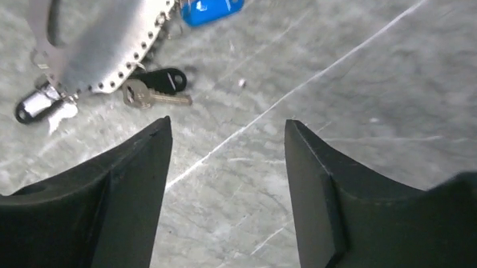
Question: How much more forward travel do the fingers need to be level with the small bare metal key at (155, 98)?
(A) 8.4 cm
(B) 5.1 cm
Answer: (A) 8.4 cm

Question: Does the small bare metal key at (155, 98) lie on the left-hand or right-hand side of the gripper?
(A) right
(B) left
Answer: (B) left

